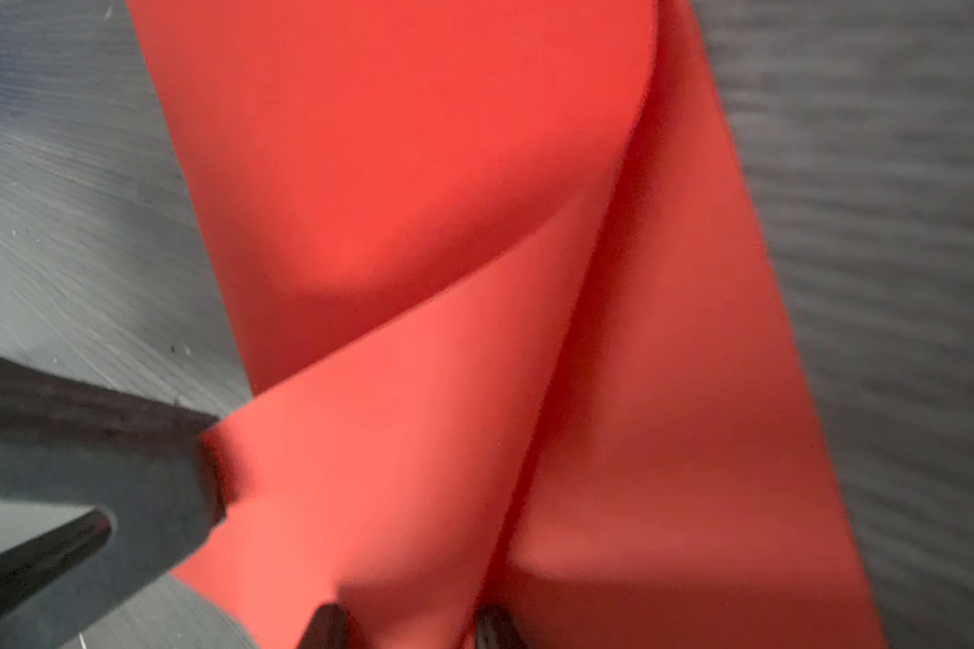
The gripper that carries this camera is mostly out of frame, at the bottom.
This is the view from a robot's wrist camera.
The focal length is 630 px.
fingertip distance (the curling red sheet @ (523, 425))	4.1 centimeters
